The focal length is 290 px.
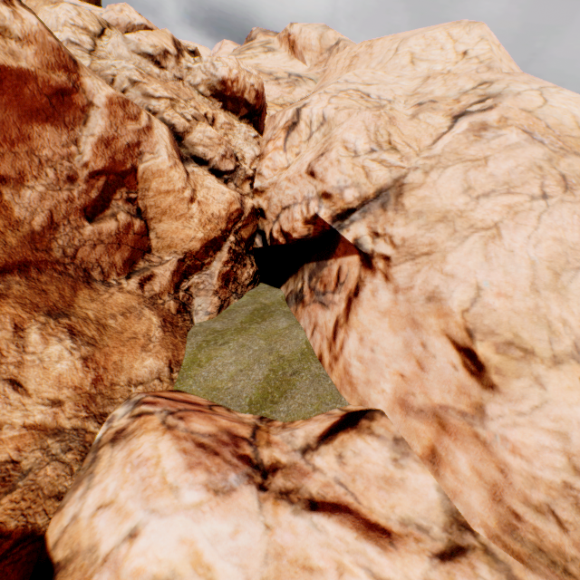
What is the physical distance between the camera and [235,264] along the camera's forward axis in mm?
13195

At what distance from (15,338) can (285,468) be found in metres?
6.11

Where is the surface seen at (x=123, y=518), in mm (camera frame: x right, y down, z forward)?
(-2782, 3828, 4852)

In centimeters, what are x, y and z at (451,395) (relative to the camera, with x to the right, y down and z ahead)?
(345, 225, 619)

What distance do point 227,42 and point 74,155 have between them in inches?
2216

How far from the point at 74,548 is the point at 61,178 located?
24.7 feet

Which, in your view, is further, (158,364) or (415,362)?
(158,364)

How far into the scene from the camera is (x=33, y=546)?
481cm

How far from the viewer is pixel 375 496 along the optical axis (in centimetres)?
604

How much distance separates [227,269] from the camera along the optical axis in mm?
12742

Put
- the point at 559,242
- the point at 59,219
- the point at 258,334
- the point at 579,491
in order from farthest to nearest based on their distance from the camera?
the point at 258,334
the point at 59,219
the point at 559,242
the point at 579,491

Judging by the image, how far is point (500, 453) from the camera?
5.34m

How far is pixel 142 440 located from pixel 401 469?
5.65 meters

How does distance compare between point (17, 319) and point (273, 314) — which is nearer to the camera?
point (17, 319)

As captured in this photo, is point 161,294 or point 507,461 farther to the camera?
point 161,294

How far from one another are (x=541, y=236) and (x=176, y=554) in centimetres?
952

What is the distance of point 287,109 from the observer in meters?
12.8

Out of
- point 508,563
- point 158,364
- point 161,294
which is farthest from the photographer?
point 161,294

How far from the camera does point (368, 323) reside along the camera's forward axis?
834 cm

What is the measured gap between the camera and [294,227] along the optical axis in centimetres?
1130

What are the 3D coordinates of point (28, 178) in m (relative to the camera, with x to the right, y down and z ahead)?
(-5.73, -2.43, 6.36)

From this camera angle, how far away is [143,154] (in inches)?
334

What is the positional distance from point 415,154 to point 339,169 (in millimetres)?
2341
